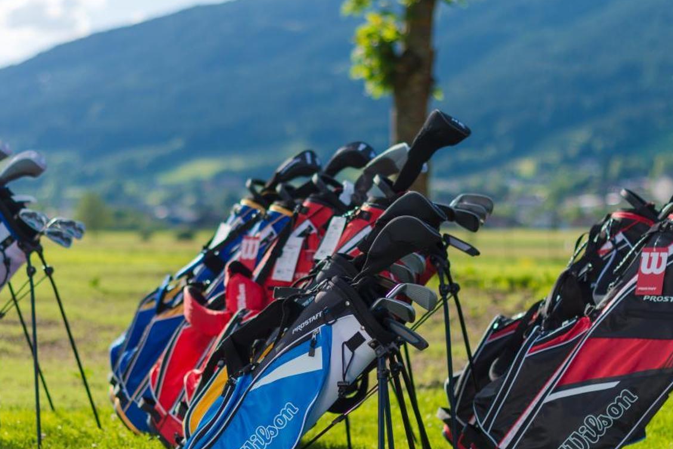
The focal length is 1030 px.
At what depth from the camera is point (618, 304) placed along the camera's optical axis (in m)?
4.72

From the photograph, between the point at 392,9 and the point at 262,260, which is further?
the point at 392,9

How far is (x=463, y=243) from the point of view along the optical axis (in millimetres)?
4645

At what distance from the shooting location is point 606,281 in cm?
531

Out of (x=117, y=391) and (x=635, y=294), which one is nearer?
(x=635, y=294)

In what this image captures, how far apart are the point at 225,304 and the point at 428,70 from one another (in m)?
8.06

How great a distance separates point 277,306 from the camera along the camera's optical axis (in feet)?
15.6

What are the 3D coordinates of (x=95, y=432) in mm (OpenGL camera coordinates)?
(-1487, -1286, -6294)

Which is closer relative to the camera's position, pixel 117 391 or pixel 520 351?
pixel 520 351

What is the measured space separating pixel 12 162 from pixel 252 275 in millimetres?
1672

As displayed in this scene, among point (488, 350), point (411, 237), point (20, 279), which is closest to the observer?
point (411, 237)

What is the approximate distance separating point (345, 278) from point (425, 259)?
2.13 feet

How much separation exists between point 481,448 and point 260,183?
2346 millimetres

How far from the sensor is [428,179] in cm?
1247

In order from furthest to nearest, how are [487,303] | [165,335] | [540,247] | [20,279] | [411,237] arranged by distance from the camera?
1. [540,247]
2. [20,279]
3. [487,303]
4. [165,335]
5. [411,237]

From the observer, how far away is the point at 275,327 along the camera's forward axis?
15.6 ft

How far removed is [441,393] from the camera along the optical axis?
8315 mm

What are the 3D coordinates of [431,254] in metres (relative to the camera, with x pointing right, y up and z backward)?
(0.44, -0.14, -4.85)

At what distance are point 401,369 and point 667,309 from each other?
4.10 ft

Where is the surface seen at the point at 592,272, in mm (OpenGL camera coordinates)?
(1322, -251, -5414)

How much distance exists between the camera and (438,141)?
490 cm

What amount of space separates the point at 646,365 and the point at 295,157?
2481mm

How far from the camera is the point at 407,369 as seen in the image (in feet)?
16.2
